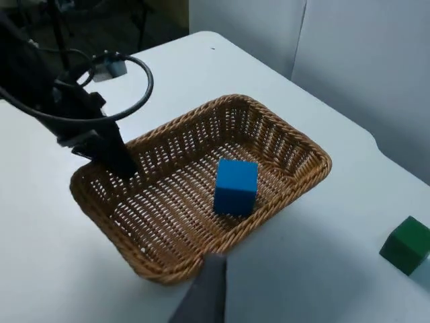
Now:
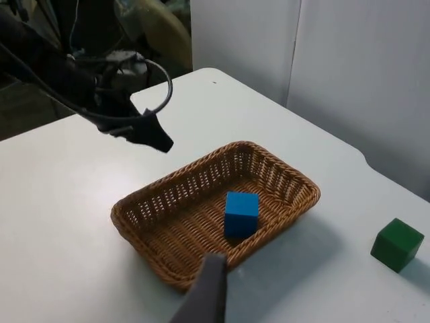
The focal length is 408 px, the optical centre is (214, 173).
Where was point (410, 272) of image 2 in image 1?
[420, 274]
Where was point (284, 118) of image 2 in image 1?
[289, 93]
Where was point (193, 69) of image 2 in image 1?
[189, 32]
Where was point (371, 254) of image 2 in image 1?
[380, 253]
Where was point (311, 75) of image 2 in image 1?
[321, 46]
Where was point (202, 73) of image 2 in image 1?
[198, 38]
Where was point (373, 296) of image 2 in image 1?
[381, 303]
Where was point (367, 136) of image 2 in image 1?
[378, 118]
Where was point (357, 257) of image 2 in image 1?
[364, 257]
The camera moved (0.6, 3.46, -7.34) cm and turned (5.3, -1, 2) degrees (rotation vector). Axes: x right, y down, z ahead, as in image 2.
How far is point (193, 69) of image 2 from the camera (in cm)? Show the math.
Match in image 1: (189, 32)
Lens distortion: small
Corrected for the turn = (189, 32) rotated by (-5.3, 1, -2) degrees = (193, 74)
Shift in y = 74 - 69 = 5 px, too small to triangulate
Estimated depth ~ 134.0 cm
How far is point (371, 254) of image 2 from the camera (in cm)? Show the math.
Match in image 1: (380, 253)
Lens distortion: small
Corrected for the turn = (380, 253) rotated by (-5.3, 1, -2) degrees = (396, 288)
Shift in y = 288 - 254 = 34 px
Pixels from centre = 288 - 173 = 115 px
Depth = (focal length * move down - pixels from centre * move ahead) / shift = (408 * 3.46 - 115 * (-7.34)) / 34 = (1411.68 - (-844.1)) / 34 = 2255.78 / 34 = 66.3 cm
